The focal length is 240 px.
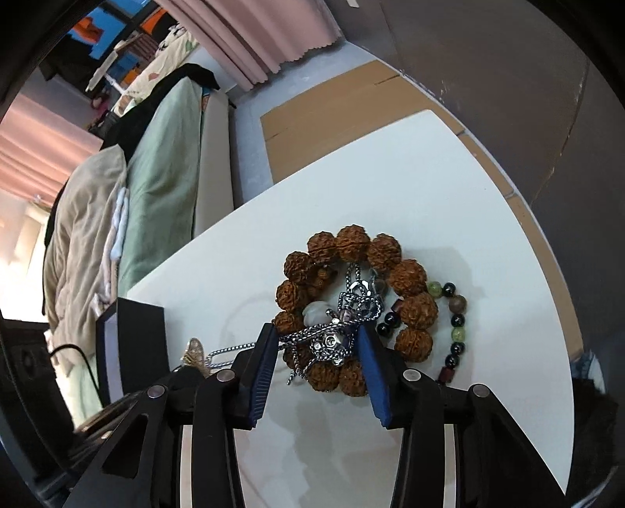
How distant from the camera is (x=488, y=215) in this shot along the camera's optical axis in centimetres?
11.2

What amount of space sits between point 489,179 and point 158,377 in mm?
320

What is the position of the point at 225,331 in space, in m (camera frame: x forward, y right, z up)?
(0.179, -0.073, -0.050)

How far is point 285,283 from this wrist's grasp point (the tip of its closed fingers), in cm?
3.5

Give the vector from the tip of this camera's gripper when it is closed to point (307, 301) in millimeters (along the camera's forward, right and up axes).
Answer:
(8, -6, 18)

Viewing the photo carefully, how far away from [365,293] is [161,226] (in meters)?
0.475

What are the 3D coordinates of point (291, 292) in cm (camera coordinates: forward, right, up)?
(13.4, -1.4, -1.3)

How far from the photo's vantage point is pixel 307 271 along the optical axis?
13.3 cm

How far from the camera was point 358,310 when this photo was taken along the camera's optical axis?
124 mm

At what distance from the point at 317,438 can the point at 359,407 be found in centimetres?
3.7

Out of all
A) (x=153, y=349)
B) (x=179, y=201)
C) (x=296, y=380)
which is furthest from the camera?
(x=179, y=201)

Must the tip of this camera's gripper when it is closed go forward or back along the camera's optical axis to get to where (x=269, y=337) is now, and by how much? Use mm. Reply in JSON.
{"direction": "back", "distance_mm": 23}

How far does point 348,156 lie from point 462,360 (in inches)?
6.19

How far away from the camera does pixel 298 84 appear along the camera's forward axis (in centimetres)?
100.4

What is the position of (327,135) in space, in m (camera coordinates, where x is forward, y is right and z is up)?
(0.798, 0.042, 0.494)

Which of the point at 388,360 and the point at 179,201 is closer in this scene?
the point at 388,360

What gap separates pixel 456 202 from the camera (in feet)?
0.405

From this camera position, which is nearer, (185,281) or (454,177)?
(454,177)

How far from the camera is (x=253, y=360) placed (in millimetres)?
89

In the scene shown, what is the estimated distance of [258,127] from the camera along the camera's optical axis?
1.019 m

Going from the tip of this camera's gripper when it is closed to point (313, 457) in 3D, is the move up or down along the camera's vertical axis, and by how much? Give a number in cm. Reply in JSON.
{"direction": "down", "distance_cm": 8.7}

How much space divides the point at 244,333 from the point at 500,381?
0.172 m

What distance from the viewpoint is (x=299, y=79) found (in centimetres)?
102.0

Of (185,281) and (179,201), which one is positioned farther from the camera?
(179,201)

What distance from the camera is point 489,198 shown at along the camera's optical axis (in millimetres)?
113

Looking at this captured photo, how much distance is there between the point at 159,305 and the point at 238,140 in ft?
3.597

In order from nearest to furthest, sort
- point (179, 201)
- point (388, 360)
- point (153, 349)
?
point (388, 360)
point (153, 349)
point (179, 201)
